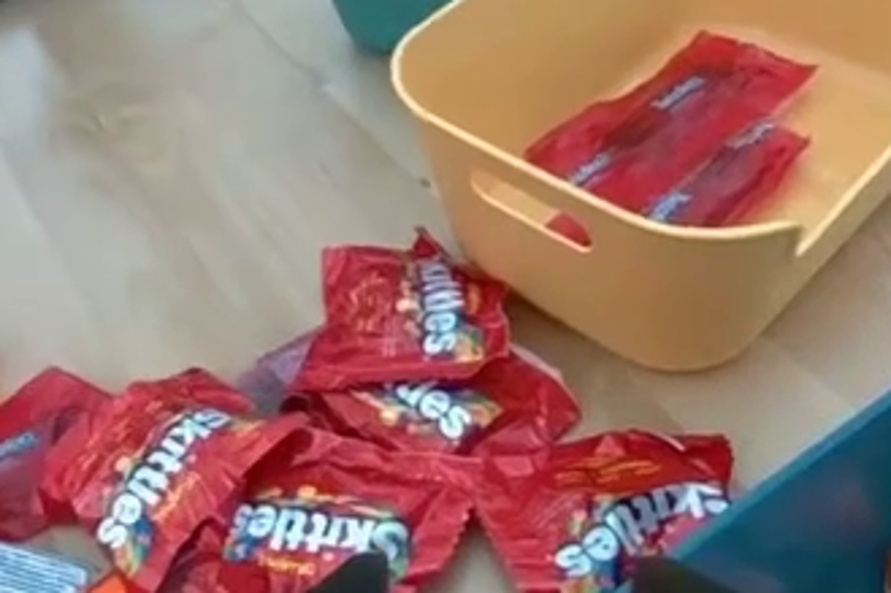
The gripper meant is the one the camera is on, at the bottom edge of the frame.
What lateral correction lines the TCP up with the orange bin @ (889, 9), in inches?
6.5 in to the right
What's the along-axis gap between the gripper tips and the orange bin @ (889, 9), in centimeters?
about 27.7 cm
